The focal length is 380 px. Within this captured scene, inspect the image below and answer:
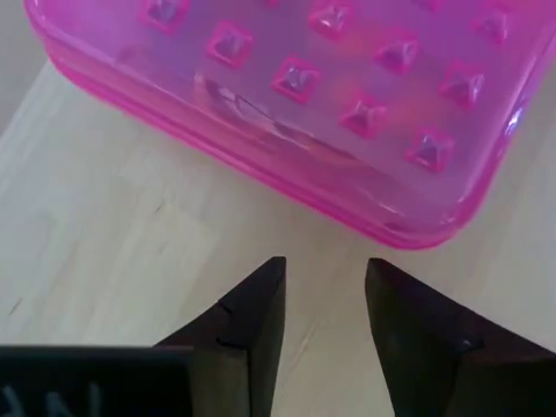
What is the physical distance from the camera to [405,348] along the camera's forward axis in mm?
76

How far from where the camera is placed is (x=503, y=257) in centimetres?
14.5

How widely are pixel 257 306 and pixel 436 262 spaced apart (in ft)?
0.320

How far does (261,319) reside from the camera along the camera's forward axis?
6.9 centimetres

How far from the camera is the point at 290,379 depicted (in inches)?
5.66

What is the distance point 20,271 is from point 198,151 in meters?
0.083

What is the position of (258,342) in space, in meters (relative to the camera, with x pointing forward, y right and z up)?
(0.066, -0.003, -0.024)

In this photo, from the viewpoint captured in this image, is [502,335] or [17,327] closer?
[502,335]

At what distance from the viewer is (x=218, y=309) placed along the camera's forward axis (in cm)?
7.3

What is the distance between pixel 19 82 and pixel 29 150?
0.027 m

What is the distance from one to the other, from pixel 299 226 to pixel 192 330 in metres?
0.086

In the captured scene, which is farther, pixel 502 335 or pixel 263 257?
pixel 263 257

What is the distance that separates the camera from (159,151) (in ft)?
0.487

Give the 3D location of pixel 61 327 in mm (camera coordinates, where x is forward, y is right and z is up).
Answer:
(146, -83, -46)

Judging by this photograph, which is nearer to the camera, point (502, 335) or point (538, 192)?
point (502, 335)

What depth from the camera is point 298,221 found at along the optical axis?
0.481 ft

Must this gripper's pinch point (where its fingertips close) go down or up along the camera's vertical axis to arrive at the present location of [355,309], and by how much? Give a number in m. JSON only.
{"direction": "down", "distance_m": 0.019}

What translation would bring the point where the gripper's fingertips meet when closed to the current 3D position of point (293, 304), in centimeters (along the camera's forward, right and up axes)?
(3.6, -0.8, -1.7)

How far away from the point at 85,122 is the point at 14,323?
8.2 centimetres

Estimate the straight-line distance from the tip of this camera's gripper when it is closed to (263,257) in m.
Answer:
0.042

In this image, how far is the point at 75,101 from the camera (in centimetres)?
15.0

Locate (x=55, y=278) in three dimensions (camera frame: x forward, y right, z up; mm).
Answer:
(147, -86, -27)

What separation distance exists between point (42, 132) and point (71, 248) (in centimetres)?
4.7

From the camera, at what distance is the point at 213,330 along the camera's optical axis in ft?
0.213

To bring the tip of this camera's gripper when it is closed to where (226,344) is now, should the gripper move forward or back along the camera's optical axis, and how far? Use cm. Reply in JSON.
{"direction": "back", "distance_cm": 4.9}
